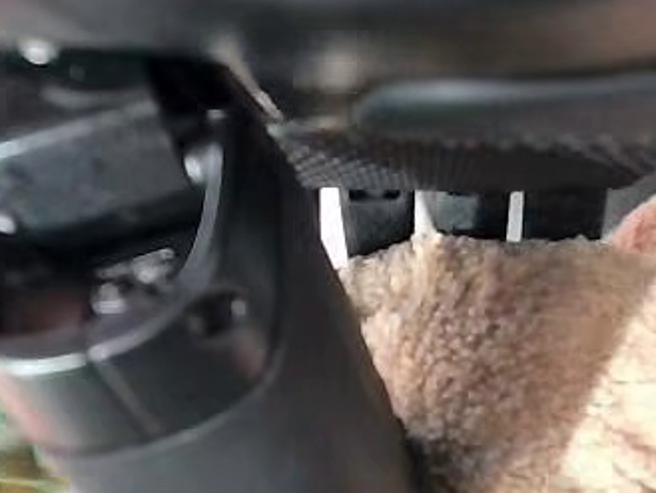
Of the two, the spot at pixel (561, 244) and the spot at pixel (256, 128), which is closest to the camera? The spot at pixel (256, 128).
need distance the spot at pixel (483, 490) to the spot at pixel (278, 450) About 1.6 inches.
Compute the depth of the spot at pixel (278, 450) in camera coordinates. About 2.6 inches.
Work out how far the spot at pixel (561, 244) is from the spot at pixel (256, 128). About 2.2 inches.
